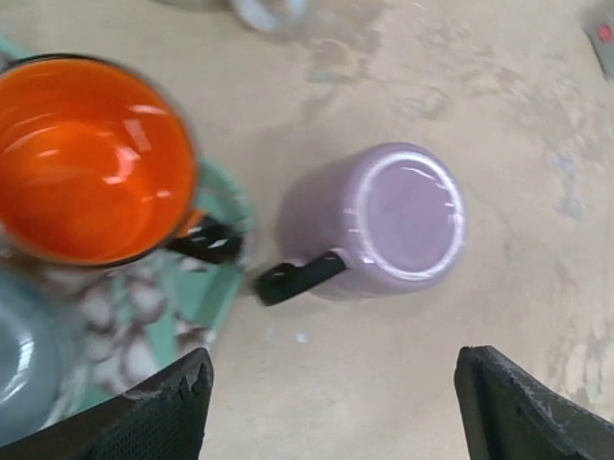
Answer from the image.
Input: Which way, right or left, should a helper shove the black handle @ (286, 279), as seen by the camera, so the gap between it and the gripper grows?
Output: left
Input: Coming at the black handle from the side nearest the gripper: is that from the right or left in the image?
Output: right
